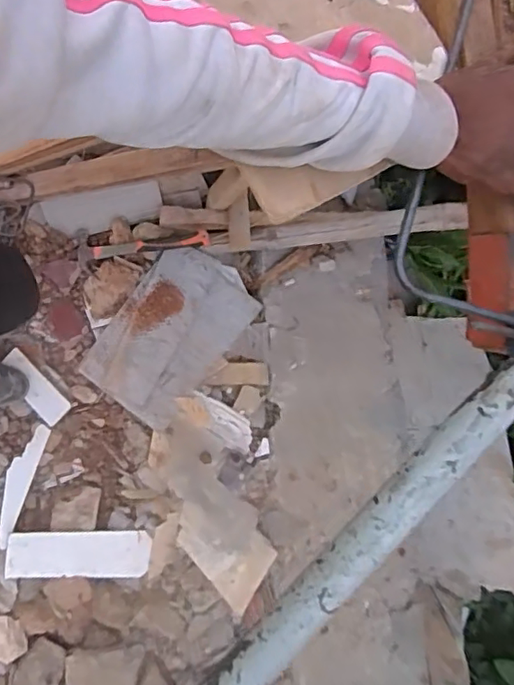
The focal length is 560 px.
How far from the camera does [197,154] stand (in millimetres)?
993

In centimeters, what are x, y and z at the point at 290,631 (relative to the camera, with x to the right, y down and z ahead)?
(1.5, 18.0, 43.0)

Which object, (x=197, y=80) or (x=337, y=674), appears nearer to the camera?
(x=197, y=80)

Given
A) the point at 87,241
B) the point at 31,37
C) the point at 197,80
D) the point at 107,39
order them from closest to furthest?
the point at 31,37, the point at 107,39, the point at 197,80, the point at 87,241

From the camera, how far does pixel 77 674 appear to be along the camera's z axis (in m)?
1.409

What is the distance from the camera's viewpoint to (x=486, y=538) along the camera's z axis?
6.143ft

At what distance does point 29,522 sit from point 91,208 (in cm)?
74.7

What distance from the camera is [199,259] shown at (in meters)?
1.380

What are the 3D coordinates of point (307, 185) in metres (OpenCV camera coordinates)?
(0.037, -0.122, 0.425)

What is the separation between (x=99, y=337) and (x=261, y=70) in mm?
1153

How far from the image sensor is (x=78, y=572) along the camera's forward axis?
136.9cm

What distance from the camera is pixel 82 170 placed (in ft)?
3.679

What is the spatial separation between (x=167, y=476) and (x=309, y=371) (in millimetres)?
427

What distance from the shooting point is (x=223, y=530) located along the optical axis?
1443 mm

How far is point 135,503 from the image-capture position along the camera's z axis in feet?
4.690

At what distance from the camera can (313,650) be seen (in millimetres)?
1530

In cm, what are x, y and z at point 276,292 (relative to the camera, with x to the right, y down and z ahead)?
(4.0, -13.9, 146.2)

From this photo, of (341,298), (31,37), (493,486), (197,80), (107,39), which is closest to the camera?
(31,37)

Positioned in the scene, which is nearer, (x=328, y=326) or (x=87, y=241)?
(x=87, y=241)

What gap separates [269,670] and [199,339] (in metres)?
1.015

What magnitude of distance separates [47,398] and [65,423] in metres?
0.076

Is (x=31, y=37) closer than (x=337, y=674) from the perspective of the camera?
Yes

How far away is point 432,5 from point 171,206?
0.906m
